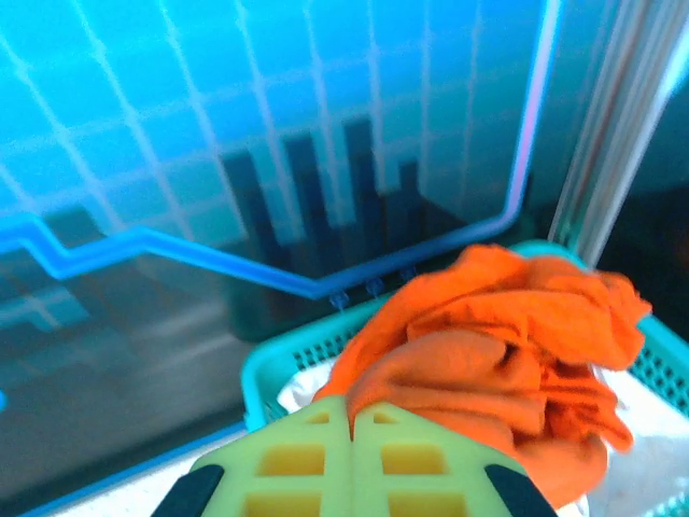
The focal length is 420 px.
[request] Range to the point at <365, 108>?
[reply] 28.6 centimetres, roughly.
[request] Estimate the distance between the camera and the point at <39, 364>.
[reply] Around 32.0 centimetres.
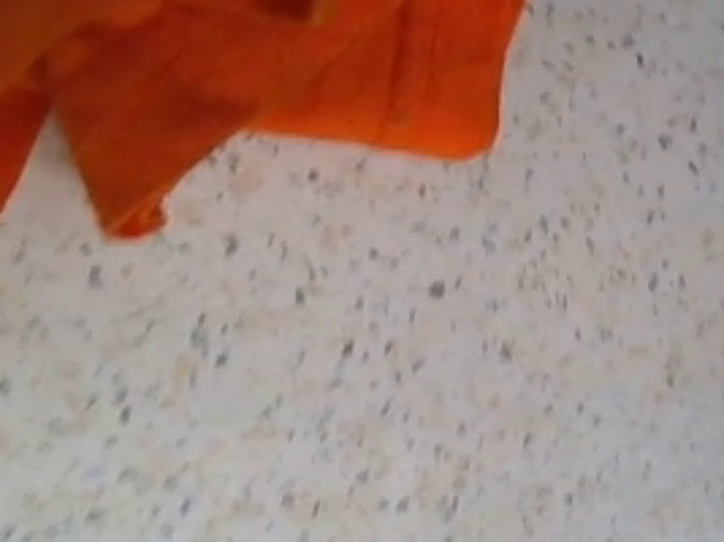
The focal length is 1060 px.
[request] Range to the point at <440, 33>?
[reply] 19.7 centimetres, roughly.
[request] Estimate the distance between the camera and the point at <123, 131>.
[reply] Around 16.7 centimetres.
